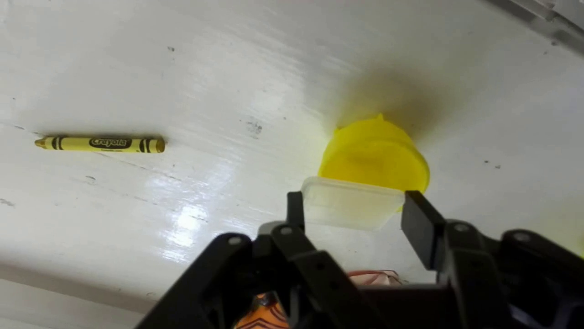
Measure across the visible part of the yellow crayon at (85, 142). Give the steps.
True size ≈ 8.8 cm
Opposite edges: (34, 142), (165, 144)
Size in pixels = √((165 - 34)² + (144 - 142)²) = 131 px
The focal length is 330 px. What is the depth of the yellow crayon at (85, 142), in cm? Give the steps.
Depth = focal length · true size / size in pixels = 330 · 8.8 / 131 = 22.2 cm
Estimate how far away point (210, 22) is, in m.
0.164
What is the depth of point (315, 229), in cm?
27.1
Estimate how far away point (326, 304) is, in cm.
8.0
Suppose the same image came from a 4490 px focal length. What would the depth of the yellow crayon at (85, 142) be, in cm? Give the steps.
Depth = focal length · true size / size in pixels = 4490 · 8.8 / 131 = 301.6 cm
